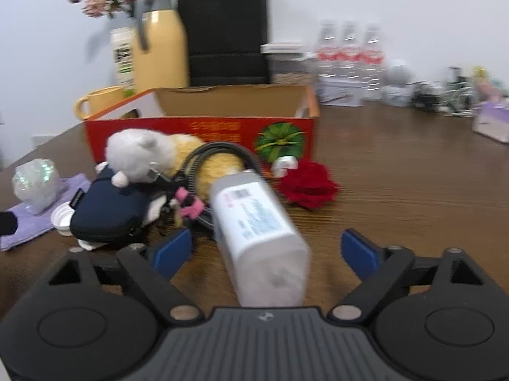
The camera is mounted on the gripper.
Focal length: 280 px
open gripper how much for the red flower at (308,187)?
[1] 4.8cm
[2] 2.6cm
[1] 4.8cm
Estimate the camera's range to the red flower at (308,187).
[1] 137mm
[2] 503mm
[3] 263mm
[3] 263mm
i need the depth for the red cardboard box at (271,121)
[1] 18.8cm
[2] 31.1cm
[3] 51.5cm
[2] 31.1cm
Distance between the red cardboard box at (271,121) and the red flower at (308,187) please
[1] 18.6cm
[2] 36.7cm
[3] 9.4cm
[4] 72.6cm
[3] 9.4cm
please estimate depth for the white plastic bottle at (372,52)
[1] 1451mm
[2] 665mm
[2] 665mm
